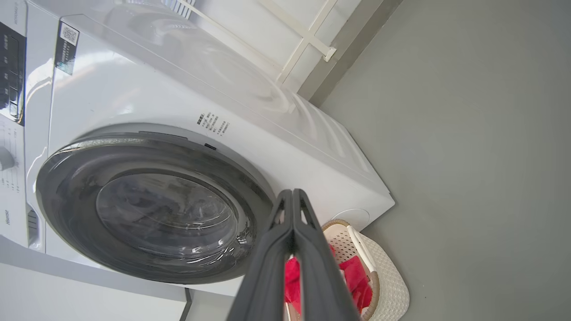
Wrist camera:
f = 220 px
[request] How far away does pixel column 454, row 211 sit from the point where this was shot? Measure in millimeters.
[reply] 412 mm.
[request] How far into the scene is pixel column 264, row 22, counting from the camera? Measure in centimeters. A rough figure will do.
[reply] 104 cm.
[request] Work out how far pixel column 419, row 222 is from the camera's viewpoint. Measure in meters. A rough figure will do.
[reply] 0.46 m.
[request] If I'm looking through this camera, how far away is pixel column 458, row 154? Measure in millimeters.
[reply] 449 mm.
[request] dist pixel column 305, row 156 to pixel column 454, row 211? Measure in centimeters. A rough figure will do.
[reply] 30 cm.
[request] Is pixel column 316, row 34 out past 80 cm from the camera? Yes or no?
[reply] Yes.
